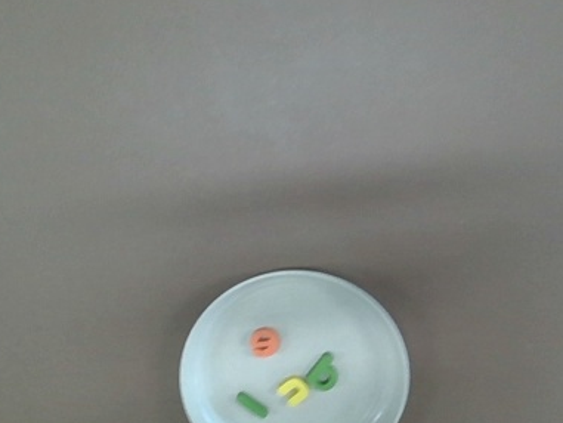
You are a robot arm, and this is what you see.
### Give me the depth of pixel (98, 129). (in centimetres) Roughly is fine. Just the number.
49

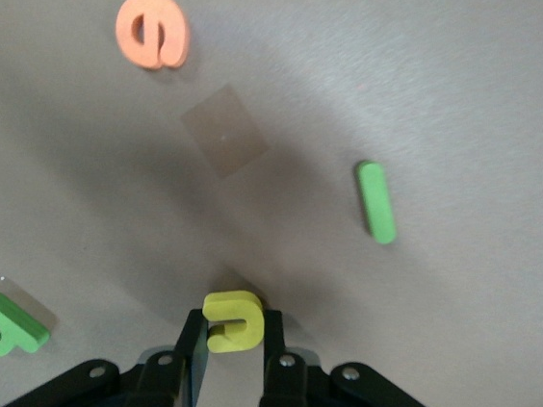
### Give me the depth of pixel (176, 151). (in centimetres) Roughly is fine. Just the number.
15

